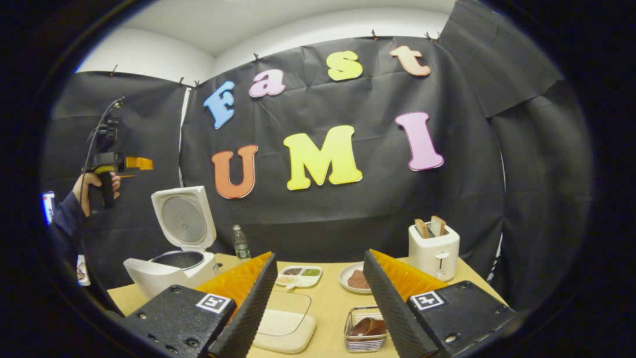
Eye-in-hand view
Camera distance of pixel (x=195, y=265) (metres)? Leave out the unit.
0.38
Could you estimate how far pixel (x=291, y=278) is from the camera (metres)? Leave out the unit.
0.55
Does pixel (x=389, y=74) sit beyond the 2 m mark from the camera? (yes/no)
No.
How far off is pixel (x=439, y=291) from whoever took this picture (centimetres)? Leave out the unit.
7
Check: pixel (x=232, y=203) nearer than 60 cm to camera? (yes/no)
No.
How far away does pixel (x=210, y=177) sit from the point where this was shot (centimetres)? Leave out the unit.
97
